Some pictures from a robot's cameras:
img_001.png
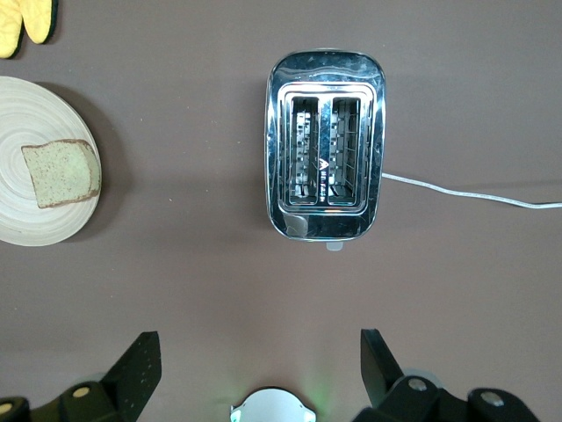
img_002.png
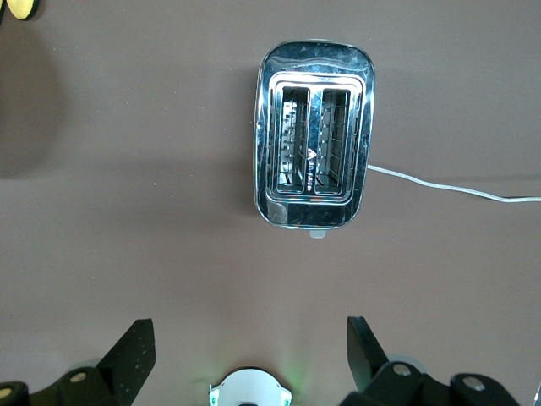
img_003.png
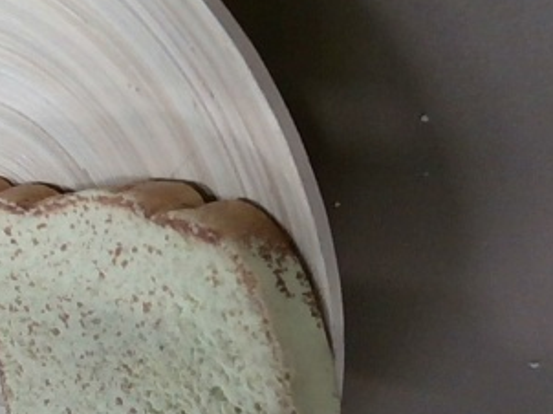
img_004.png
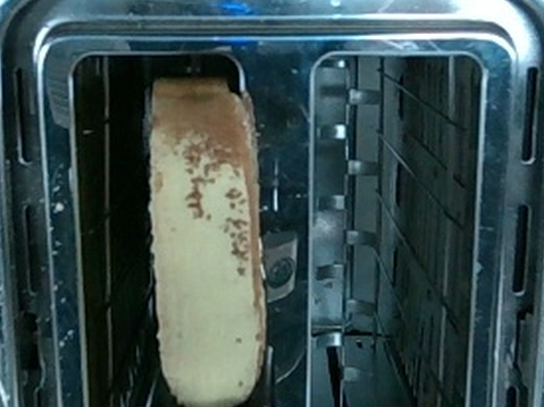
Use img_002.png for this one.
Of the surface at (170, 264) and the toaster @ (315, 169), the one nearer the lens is the toaster @ (315, 169).
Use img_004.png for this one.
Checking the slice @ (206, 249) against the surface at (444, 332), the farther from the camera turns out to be the surface at (444, 332).
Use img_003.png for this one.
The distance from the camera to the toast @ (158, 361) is 20.6 cm.
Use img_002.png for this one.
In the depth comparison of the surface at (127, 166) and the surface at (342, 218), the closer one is the surface at (342, 218).
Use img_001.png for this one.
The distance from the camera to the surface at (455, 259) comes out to 65.7 cm.
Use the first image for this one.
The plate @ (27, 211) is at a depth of 64.6 cm.
